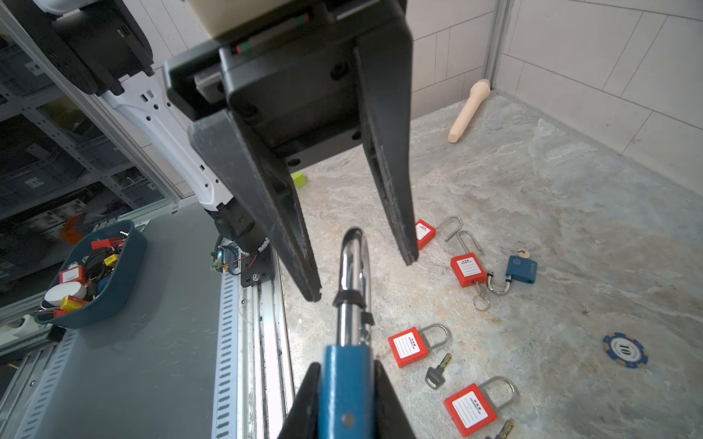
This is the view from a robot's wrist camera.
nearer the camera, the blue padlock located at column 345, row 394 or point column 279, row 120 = blue padlock located at column 345, row 394
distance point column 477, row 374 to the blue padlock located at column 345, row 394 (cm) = 35.7
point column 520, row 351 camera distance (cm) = 34.0
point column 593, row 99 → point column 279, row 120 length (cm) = 74.2
